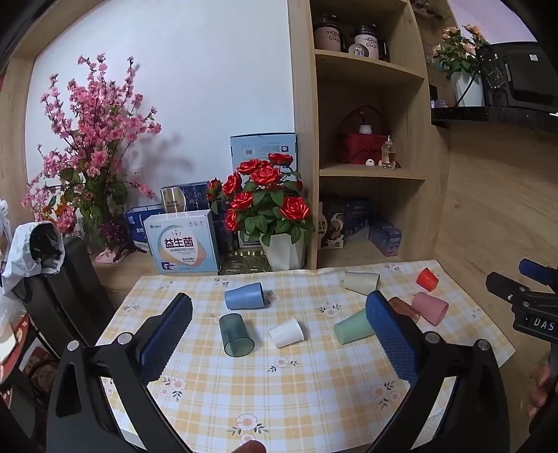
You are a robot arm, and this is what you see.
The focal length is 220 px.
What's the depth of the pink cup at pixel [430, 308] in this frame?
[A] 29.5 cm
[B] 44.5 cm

[B] 44.5 cm

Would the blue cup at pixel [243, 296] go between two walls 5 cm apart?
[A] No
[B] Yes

[A] No

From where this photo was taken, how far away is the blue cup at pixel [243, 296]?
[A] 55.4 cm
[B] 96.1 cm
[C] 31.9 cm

[A] 55.4 cm

